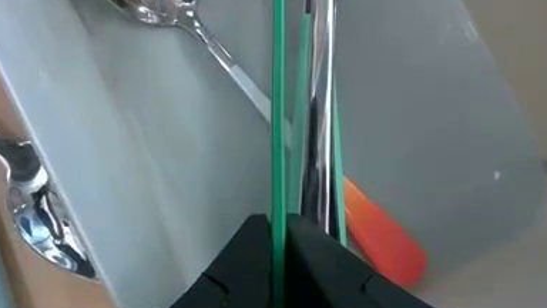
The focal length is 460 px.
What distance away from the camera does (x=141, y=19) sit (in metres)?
0.160

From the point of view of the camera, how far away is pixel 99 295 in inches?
6.29

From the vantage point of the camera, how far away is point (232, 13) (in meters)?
0.165

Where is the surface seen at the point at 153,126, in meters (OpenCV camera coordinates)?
(-0.043, -0.010, 0.163)

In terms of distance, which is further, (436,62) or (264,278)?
(436,62)

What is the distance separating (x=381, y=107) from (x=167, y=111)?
0.075 metres

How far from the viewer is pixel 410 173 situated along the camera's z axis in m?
0.166

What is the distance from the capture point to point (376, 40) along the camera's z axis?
6.61 inches

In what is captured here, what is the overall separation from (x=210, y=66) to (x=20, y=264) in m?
0.097

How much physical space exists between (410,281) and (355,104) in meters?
0.064

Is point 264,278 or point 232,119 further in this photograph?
point 232,119

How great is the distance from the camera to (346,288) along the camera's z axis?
7.1 centimetres

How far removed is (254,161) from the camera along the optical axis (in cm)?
16.4

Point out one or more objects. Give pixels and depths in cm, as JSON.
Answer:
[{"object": "grey bin", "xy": [428, 121], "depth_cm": 16.8}]

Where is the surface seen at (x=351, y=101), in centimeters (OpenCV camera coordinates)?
(2.7, -1.8, 16.6)

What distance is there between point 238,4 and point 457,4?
0.079 metres

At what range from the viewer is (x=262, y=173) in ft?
0.537
